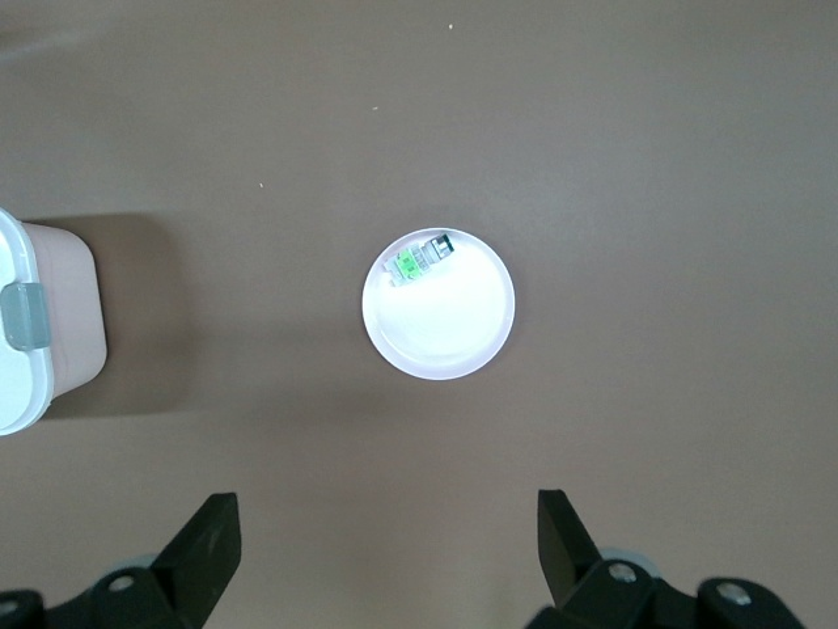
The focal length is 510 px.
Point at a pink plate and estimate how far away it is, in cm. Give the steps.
Location: (439, 303)
Edges: (362, 304), (515, 304)
Apparent size = 515 - 362 = 153 px
Physical size ≈ 18.6 cm
Depth = focal length · physical size / apparent size = 510 · 18.6 / 153 = 62.0 cm
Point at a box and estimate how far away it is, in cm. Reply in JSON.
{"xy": [39, 328], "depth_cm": 49.5}
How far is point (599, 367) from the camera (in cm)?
63.4
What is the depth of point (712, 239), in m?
0.612
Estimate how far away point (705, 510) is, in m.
0.652
